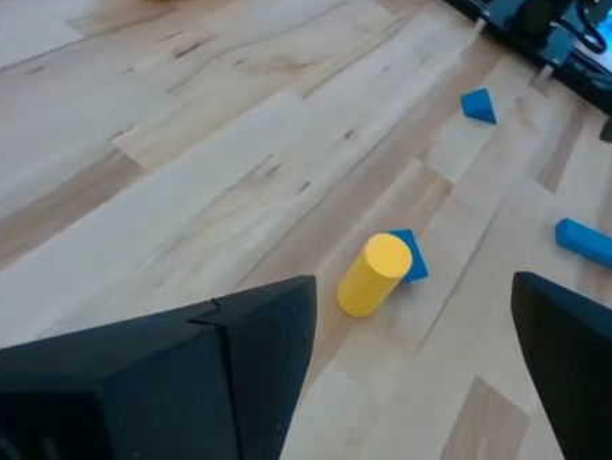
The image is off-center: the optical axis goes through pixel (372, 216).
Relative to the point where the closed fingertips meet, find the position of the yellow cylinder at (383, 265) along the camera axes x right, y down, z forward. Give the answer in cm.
[-0.4, 0.9, 15.0]
